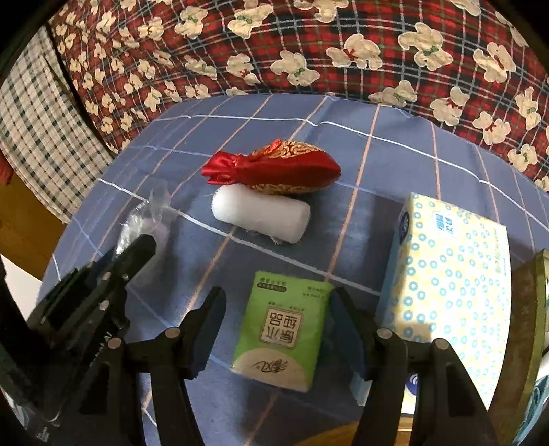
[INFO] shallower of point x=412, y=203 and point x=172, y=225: point x=412, y=203
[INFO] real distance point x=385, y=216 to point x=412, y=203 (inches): 2.2
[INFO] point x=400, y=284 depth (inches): 3.6
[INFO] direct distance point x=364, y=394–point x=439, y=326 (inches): 2.0
